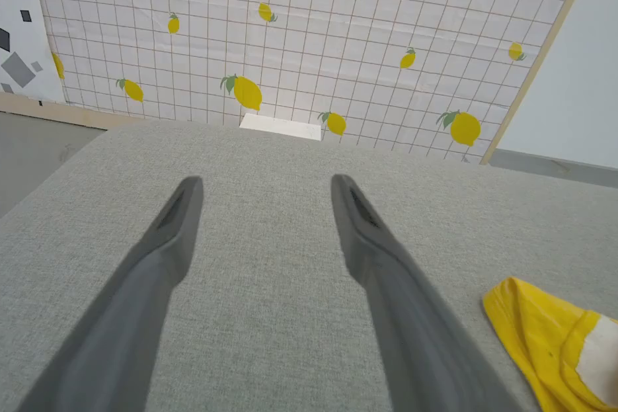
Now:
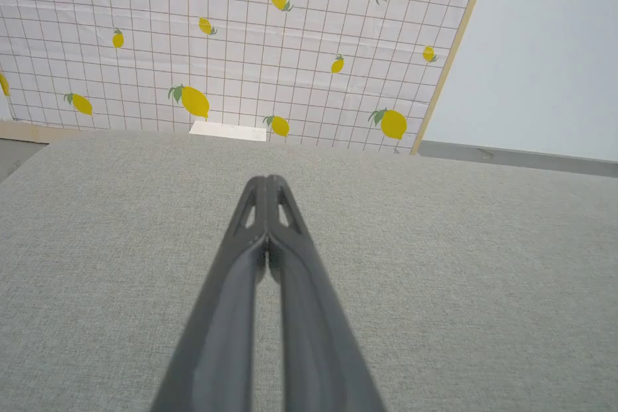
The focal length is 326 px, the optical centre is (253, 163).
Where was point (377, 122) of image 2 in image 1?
[446, 125]
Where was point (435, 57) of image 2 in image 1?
[522, 55]
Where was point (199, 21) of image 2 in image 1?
[260, 7]
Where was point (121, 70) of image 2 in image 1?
[175, 57]
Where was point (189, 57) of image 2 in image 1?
[245, 46]
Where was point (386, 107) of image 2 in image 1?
[458, 109]
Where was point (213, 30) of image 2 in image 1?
[273, 17]
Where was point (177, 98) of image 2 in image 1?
[229, 88]
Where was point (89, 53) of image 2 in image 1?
[143, 38]
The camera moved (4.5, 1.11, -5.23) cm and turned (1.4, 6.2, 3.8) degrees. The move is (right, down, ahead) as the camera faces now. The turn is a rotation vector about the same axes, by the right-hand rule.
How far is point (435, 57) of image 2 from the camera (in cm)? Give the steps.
Match in image 1: (522, 55)
Lens distortion: too large to triangulate
Depth ≈ 86.9 cm
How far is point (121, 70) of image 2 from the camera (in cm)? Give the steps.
Match in image 1: (175, 57)
Lens distortion: small
Corrected for the turn = (175, 57) rotated by (-1.4, -6.2, -3.8) degrees = (130, 69)
Disparity in x = 130 - 121 = 9 px, too small to triangulate
Depth ≈ 92.5 cm
